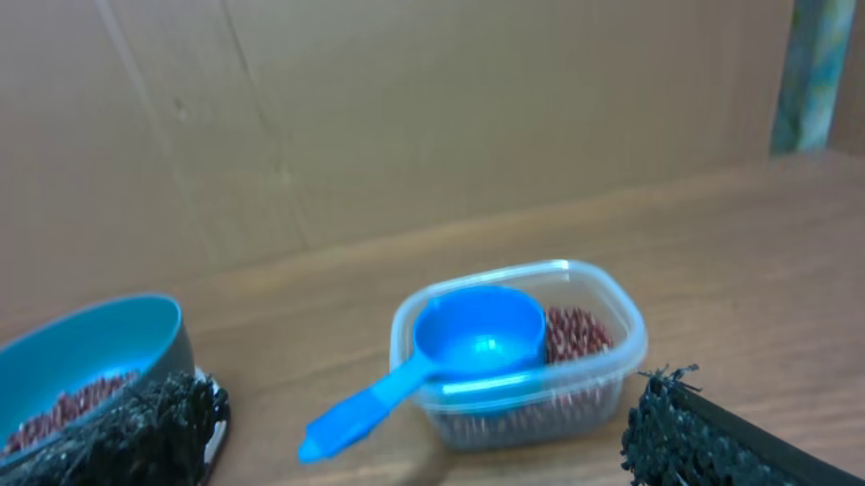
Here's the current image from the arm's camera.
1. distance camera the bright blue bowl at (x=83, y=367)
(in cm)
36.2
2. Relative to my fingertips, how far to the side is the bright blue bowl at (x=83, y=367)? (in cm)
29.0 left
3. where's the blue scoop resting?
It's in the clear plastic container, with its handle sticking out over the rim.
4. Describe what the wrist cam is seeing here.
A wooden surface with a clear plastic container holding small dark red pieces that look like beans, plus a bright blue scoop. At the left edge there's a teal-blue bowl with more of the same red pieces, and a plain tan panel stands behind everything. Dark, frayed-looking gripper fingers poke in at the bottom left and bottom right.
